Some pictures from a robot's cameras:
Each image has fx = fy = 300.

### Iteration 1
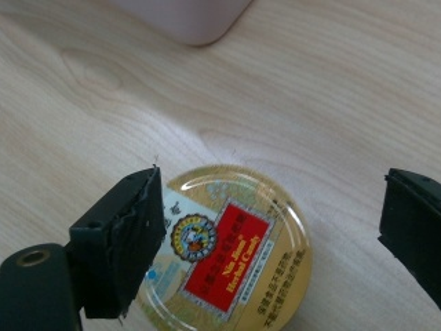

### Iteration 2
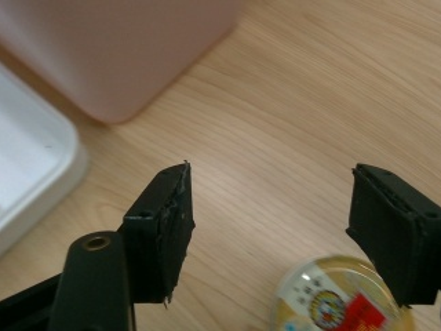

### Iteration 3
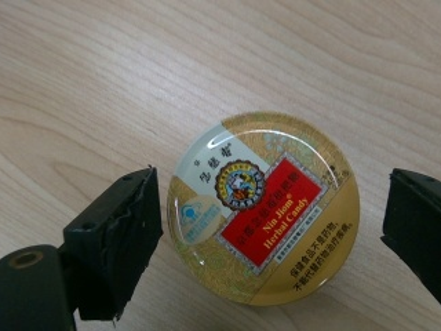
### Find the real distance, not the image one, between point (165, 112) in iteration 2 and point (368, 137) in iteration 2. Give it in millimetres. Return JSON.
{"estimate_mm": 147}

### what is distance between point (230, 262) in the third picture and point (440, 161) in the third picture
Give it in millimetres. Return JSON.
{"estimate_mm": 108}


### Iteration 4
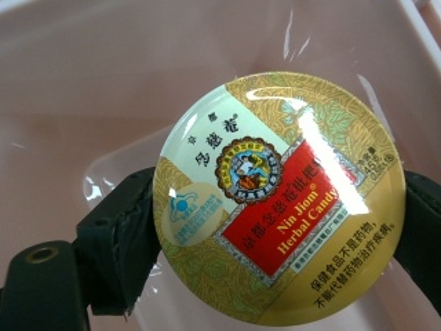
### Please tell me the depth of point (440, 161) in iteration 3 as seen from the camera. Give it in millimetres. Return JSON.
{"estimate_mm": 130}

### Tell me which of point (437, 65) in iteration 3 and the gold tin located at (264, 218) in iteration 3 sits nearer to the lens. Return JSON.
{"estimate": "gold tin located at (264, 218) in iteration 3"}

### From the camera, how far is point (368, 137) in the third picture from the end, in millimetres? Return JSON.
{"estimate_mm": 204}

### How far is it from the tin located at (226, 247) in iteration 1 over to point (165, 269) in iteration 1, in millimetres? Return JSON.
{"estimate_mm": 26}

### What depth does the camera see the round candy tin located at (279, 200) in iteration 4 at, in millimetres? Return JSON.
{"estimate_mm": 76}

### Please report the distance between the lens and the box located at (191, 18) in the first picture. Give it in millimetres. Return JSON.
{"estimate_mm": 157}

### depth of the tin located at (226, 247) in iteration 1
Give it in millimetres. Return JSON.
{"estimate_mm": 120}

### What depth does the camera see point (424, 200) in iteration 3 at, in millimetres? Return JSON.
{"estimate_mm": 70}

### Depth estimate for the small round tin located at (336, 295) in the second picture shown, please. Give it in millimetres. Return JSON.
{"estimate_mm": 144}

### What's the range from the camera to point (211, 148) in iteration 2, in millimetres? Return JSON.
{"estimate_mm": 208}

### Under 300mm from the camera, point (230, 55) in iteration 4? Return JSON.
{"estimate": true}

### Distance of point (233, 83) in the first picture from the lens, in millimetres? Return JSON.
{"estimate_mm": 167}

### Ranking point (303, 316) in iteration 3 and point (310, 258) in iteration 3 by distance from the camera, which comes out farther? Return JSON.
{"estimate": "point (303, 316) in iteration 3"}

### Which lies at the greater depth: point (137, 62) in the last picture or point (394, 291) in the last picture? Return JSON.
{"estimate": "point (394, 291) in the last picture"}

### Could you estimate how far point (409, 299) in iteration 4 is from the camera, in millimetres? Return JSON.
{"estimate_mm": 169}

